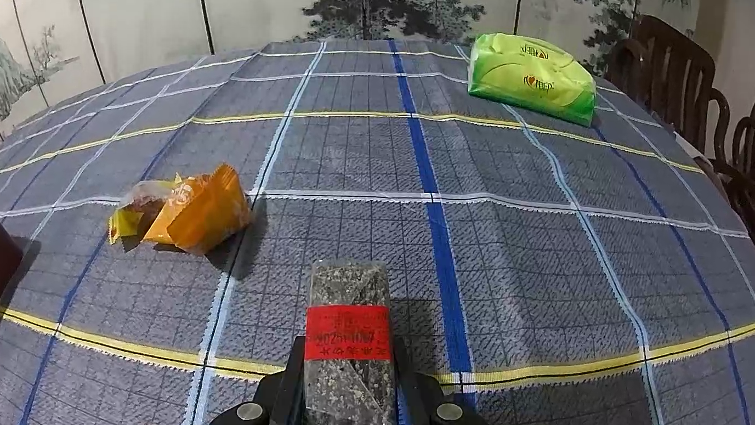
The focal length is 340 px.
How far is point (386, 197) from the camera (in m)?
0.194
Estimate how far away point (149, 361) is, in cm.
13.0
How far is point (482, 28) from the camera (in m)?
0.814
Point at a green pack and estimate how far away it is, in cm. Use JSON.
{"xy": [514, 70], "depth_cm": 25.8}
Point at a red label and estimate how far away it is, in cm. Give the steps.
Pixel: (338, 330)
Edge pixels: (306, 332), (390, 332)
Size in pixels = 390 - 306 = 84 px
Actual size ≈ 2.5 cm
Depth = focal length · actual size / size in pixels = 340 · 2.5 / 84 = 10.1 cm
